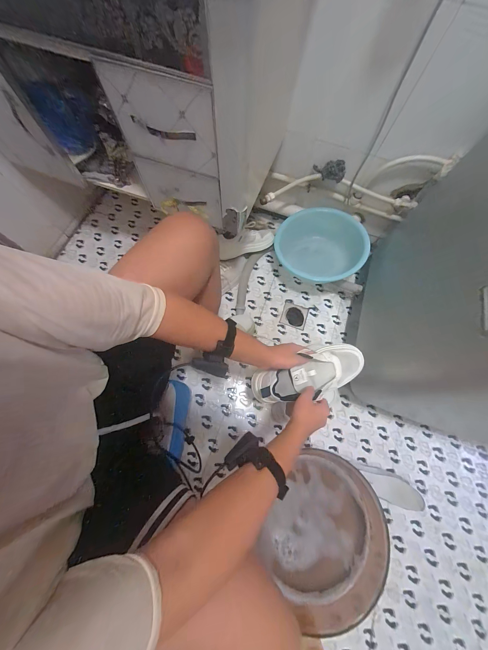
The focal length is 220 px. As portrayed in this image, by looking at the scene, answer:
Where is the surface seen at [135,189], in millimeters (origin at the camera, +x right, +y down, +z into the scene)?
(-315, -391, 646)

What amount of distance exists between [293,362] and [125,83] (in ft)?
1.917

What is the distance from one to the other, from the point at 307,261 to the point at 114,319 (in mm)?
841

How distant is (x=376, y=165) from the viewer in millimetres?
716

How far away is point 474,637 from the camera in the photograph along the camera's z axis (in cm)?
62.8

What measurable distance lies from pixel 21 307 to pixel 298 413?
0.441 m

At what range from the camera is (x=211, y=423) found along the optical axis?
790 millimetres

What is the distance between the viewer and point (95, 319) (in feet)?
0.884

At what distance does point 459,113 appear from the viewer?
1.905 feet

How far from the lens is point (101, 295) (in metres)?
0.274

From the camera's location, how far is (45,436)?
28.2 cm

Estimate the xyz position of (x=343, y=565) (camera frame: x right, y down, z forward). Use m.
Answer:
(0.230, 0.559, 0.518)

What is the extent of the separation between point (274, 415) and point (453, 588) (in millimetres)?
705

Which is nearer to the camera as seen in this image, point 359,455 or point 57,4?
point 57,4

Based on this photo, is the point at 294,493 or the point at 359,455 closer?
the point at 294,493

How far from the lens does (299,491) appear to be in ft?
1.803

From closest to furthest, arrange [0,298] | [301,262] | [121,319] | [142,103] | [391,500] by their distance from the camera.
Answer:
[0,298], [121,319], [142,103], [391,500], [301,262]

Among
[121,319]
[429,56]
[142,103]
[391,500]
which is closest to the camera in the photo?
[121,319]

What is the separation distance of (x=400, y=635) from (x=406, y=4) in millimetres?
1578

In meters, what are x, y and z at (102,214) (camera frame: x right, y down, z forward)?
(-0.631, -0.494, 0.994)

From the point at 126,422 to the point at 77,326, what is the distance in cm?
24.7

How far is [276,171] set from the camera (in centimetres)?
86.7

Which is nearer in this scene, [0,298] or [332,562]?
[0,298]
